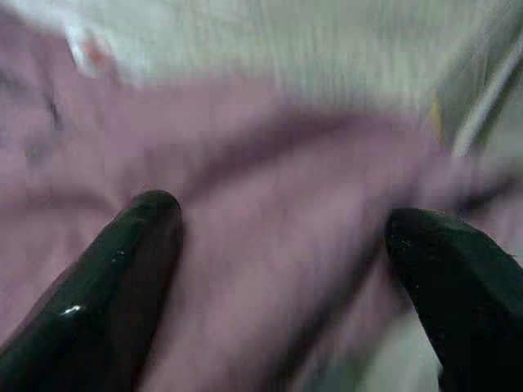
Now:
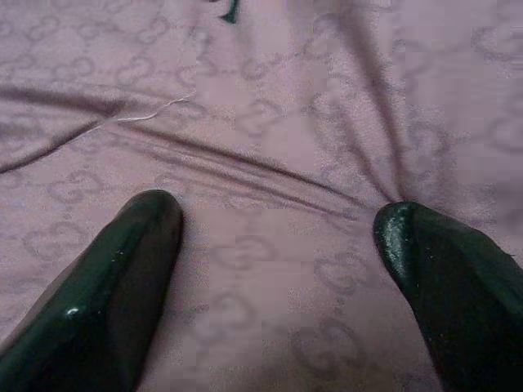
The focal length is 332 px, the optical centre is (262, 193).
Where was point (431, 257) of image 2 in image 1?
on the gripper
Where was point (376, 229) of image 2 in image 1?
on the gripper
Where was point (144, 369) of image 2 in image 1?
on the gripper
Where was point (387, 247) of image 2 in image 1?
moved
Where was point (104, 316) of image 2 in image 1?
on the gripper
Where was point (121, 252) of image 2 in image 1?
on the gripper
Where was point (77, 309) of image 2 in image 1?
on the gripper
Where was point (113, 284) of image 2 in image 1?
on the gripper
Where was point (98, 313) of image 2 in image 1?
on the gripper
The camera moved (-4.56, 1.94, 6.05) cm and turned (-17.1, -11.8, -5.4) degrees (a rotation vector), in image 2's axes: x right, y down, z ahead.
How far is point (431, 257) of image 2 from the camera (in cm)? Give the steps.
In image 1: it moves with the camera, so can't triangulate
Depth: about 7.7 cm
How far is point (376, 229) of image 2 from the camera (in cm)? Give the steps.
In image 1: it moves with the camera, so can't triangulate
Depth: about 9.4 cm
